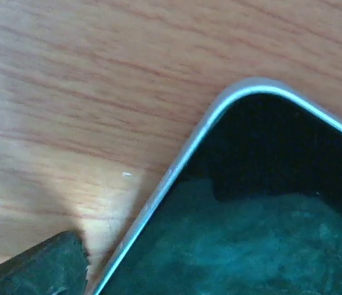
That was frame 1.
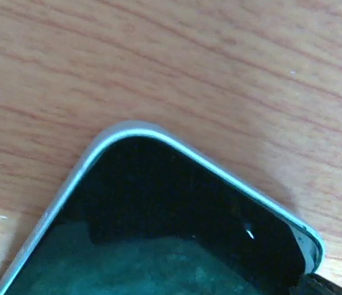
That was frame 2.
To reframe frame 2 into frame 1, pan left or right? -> left
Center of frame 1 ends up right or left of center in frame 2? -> left
